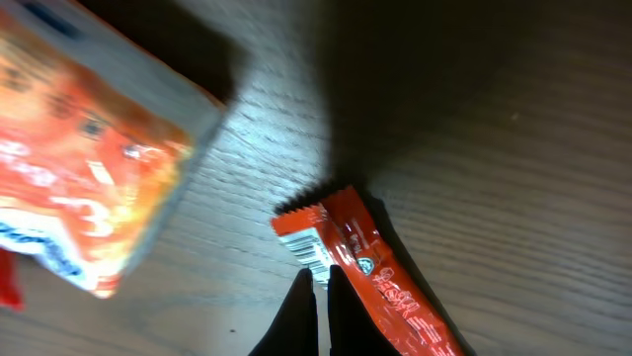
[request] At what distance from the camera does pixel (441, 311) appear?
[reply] Approx. 5.4 inches
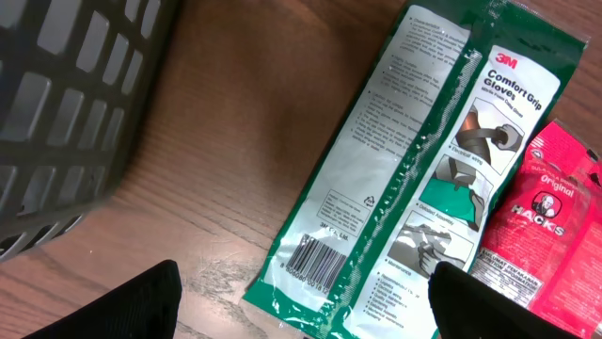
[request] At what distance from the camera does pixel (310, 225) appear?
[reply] Approx. 8.9 inches
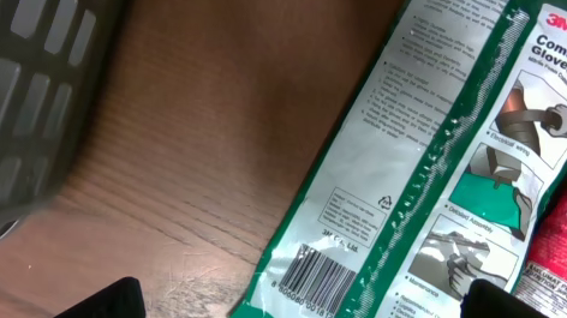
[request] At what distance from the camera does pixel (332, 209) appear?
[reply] Approx. 8.8 inches
